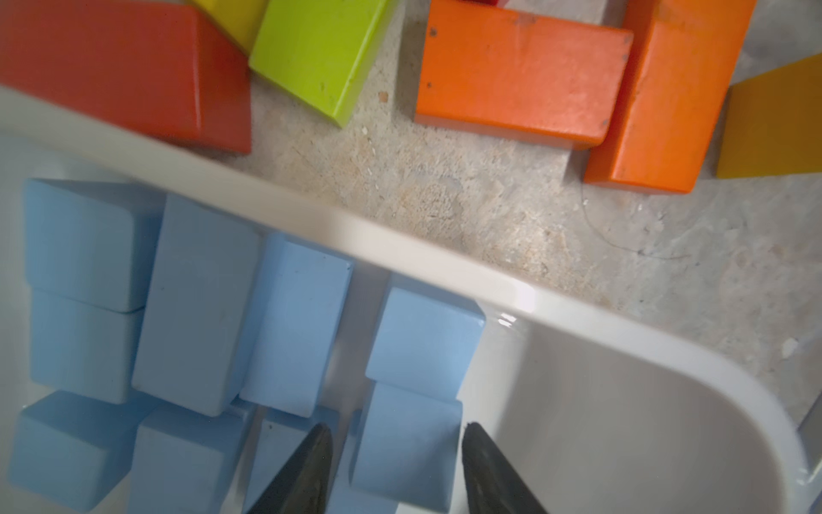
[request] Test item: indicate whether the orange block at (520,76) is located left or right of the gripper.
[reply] Right.
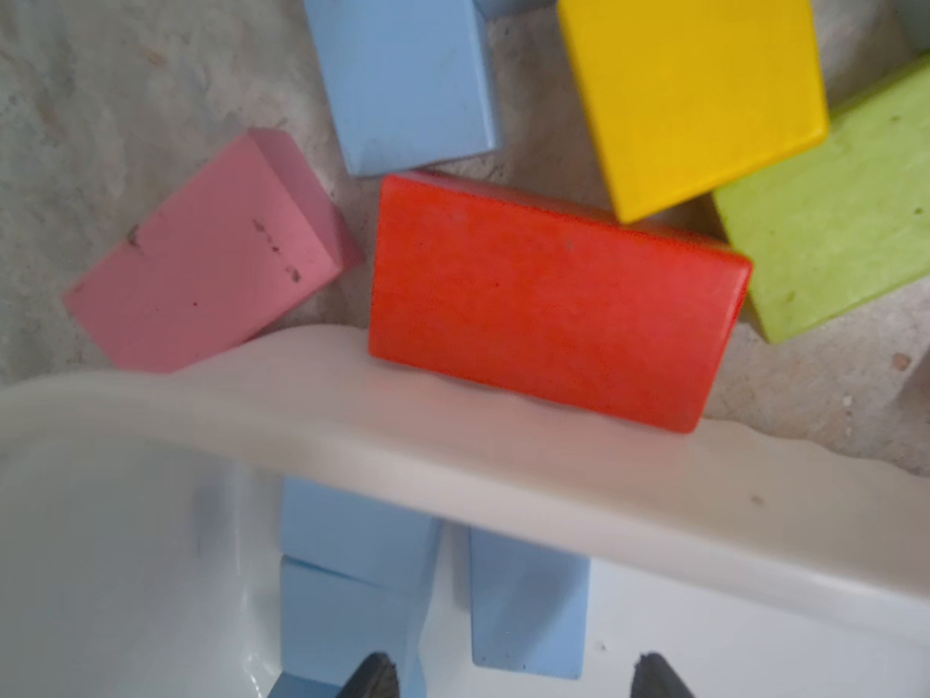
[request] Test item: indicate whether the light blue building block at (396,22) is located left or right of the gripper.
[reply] Left.
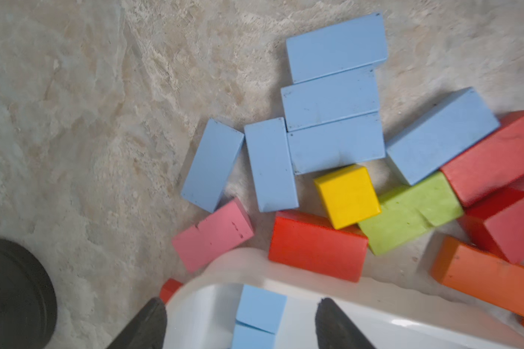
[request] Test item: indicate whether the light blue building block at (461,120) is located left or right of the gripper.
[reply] Right.
